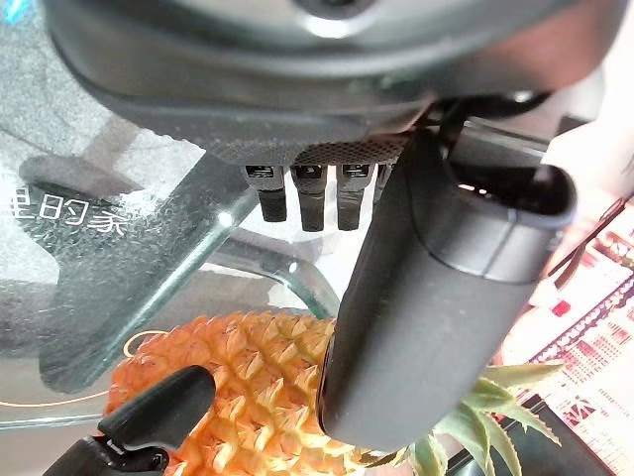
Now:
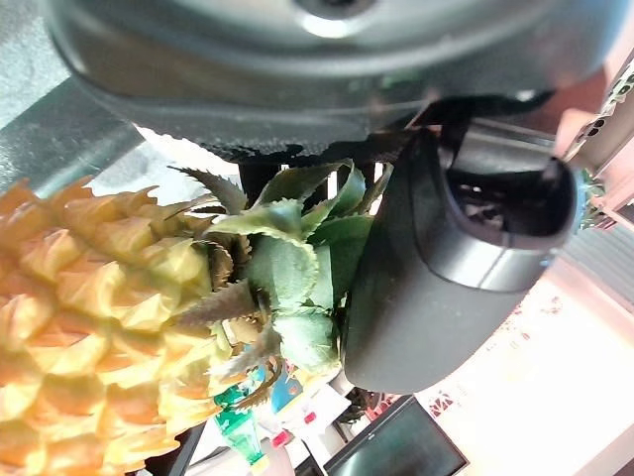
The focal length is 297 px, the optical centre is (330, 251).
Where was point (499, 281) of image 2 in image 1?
on the gripper
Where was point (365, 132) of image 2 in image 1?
on the gripper
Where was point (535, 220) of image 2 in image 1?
on the gripper
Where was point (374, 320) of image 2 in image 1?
on the gripper
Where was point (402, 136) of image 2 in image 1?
on the gripper
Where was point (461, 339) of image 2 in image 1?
on the gripper
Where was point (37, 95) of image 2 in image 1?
hidden
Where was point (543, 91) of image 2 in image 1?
on the gripper
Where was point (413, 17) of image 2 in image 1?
on the gripper
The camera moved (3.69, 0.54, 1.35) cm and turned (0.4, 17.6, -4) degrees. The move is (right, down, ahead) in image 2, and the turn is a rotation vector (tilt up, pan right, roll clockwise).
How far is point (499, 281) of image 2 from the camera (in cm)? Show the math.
In image 1: it moves with the camera, so can't triangulate
Estimated depth: about 5.0 cm
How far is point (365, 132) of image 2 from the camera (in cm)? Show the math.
In image 1: it moves with the camera, so can't triangulate
Estimated depth: about 6.1 cm
